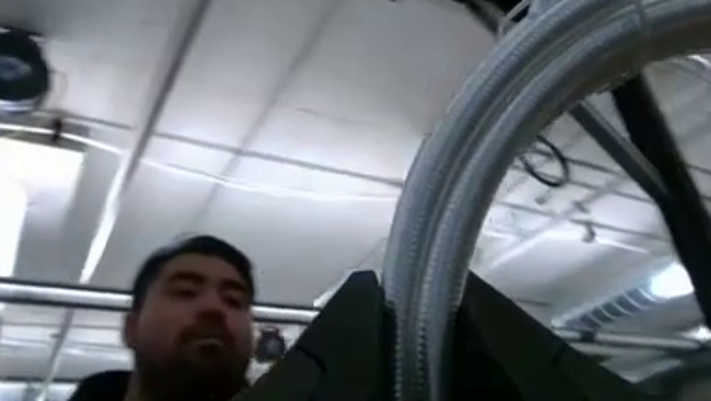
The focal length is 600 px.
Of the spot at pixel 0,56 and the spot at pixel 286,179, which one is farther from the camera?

the spot at pixel 286,179

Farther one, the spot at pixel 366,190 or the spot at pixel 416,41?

the spot at pixel 366,190

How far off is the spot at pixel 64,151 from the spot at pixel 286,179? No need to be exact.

approx. 0.9 metres

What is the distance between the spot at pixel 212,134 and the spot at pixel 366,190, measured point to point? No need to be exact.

approx. 0.8 metres

